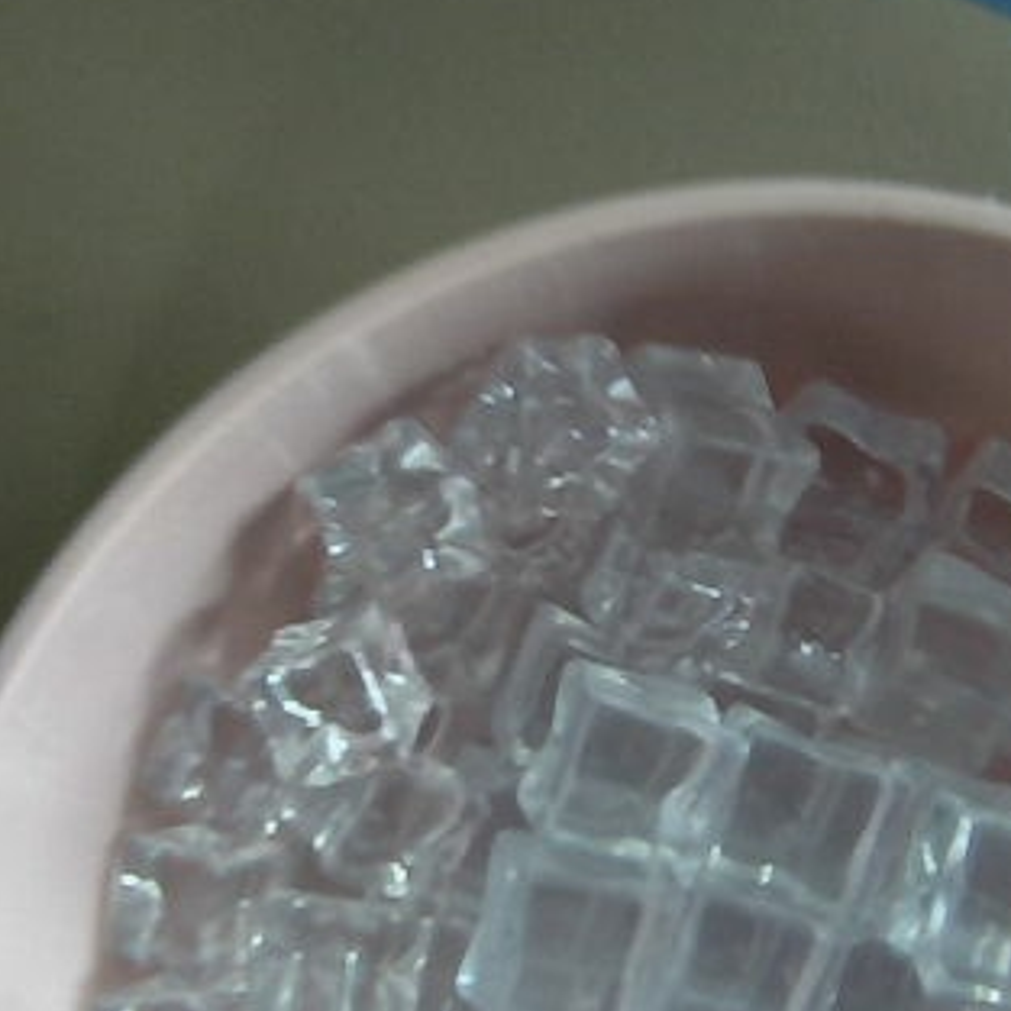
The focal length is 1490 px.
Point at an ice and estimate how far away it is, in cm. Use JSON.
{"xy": [631, 763], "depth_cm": 20.3}
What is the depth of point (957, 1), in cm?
26.0
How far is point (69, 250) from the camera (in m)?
0.247
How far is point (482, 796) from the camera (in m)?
0.209
